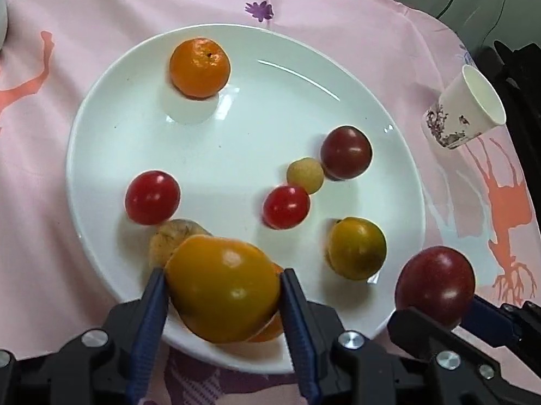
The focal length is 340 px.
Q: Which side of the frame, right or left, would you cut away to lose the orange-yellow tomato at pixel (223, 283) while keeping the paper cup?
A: Left
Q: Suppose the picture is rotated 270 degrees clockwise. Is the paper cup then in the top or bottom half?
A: Top
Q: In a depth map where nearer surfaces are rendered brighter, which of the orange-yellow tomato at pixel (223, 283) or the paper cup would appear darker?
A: The paper cup
